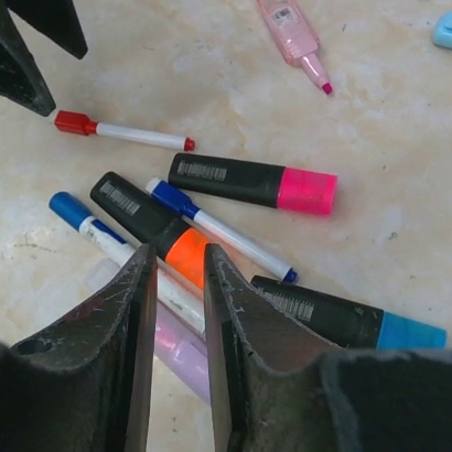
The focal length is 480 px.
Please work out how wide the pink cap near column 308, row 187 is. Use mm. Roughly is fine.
32 millimetres
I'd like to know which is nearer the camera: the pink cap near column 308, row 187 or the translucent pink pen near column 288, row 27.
the pink cap
